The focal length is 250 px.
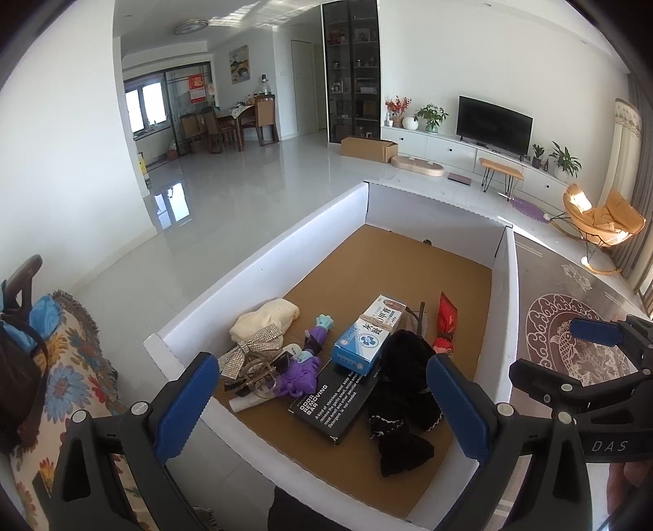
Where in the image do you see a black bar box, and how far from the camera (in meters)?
[330,402], 0.227 meters

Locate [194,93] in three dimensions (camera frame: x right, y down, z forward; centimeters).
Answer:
(-258.1, -391.7, 358.4)

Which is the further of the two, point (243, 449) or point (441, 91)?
point (441, 91)

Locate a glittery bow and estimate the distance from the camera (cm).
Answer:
[260,338], 25.8 cm

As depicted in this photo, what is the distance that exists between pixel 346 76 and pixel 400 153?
1.302 m

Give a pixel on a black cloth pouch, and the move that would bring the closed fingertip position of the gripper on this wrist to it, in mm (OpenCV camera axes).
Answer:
(402, 392), offset (81, 72, 92)

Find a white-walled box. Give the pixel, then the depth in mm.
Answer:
(261, 266), 310 mm

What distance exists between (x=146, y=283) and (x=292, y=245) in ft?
4.540

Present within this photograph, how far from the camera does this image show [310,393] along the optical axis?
0.234 metres

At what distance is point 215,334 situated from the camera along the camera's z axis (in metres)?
0.278

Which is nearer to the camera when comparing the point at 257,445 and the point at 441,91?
the point at 257,445

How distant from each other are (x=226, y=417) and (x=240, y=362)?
81mm

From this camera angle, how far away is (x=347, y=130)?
293.1cm

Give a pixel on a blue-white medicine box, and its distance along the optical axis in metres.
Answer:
[367,334], 0.261 metres

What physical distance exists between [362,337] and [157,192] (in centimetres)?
337.8

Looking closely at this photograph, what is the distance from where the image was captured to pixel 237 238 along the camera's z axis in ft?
5.268

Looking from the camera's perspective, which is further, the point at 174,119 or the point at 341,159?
the point at 174,119

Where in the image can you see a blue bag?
(44,322)

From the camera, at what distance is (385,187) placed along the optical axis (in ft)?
1.501

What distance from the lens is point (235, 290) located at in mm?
285

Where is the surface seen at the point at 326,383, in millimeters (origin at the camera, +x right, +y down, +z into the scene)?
(6, 101, 243)

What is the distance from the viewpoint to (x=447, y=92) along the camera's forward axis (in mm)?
1972

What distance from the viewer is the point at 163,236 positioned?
169.3 centimetres
